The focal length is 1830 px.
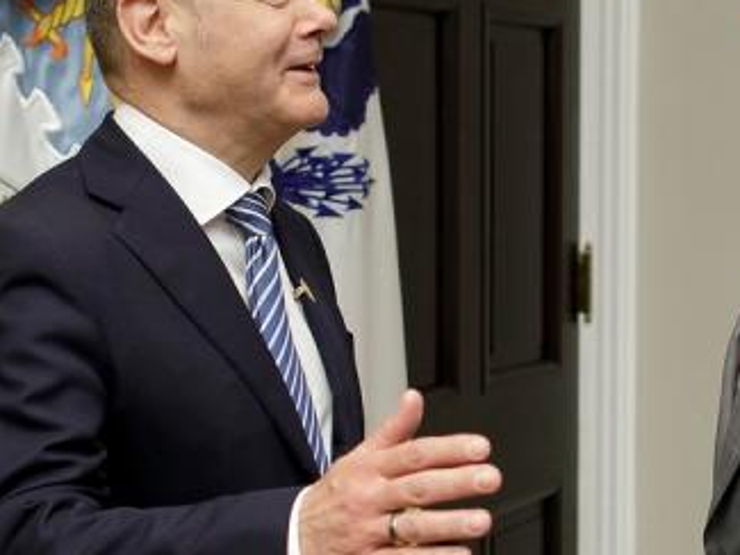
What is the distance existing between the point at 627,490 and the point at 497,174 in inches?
31.5

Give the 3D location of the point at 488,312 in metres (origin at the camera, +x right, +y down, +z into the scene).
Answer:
(0.22, 0.07, 3.38)

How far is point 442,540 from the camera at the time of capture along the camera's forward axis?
3.95 ft

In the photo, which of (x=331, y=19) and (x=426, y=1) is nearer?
(x=331, y=19)

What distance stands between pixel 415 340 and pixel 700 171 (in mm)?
825

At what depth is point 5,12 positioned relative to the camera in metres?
2.01

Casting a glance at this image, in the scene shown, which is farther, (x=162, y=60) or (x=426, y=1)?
(x=426, y=1)

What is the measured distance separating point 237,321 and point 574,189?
2.22m

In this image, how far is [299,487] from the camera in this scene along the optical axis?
1423 millimetres

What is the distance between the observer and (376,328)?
2.66 meters

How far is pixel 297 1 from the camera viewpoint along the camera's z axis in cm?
159

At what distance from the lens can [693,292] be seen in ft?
12.1

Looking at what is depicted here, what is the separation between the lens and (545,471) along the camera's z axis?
11.8ft

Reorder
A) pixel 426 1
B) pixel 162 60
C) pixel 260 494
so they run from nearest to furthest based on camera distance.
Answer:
1. pixel 260 494
2. pixel 162 60
3. pixel 426 1

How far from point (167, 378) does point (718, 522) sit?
48cm

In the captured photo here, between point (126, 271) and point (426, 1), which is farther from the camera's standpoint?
point (426, 1)

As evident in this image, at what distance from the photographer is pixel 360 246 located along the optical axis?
2.59 meters

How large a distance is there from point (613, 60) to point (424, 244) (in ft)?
2.36

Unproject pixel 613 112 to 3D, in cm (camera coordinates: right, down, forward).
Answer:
(49, -34, 368)

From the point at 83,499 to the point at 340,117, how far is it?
1.22 meters

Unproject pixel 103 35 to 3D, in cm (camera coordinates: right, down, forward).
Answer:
(-22, -20, 158)

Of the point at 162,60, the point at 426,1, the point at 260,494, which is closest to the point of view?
the point at 260,494

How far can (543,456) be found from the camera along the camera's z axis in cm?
358
